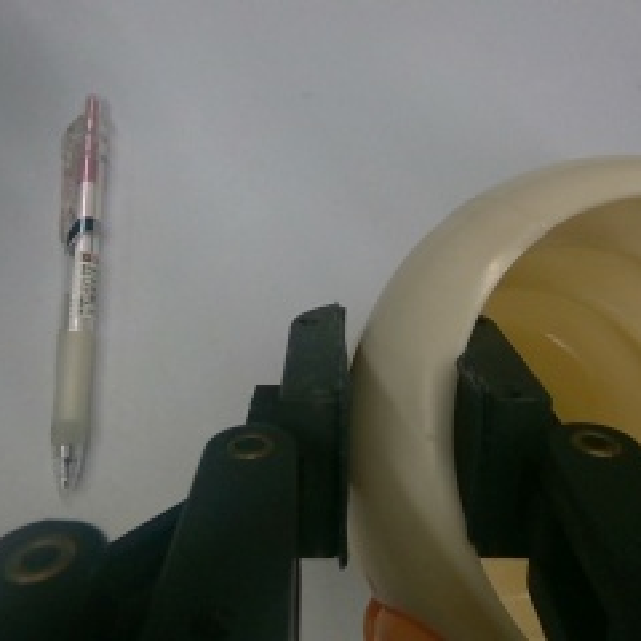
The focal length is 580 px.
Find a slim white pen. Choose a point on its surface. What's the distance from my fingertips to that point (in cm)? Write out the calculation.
Where the fingertips would meet: at (381, 353), depth ≈ 11.2 cm
Slim white pen: at (84, 153), depth ≈ 21.8 cm
Ahead = object depth - fingertip depth = 21.8 - 11.2 = 10.6 cm
Right of the fingertips ≈ -10.3 cm
Down from the fingertips ≈ -6.9 cm
Total distance = sqrt(ahead^2 + right^2 + down^2) = sqrt(10.6^2 + (-10.3)^2 + (-6.9)^2) = 16.3 cm
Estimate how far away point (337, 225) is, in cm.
22.2
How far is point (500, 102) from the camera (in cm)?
23.6
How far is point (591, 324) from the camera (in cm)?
15.7
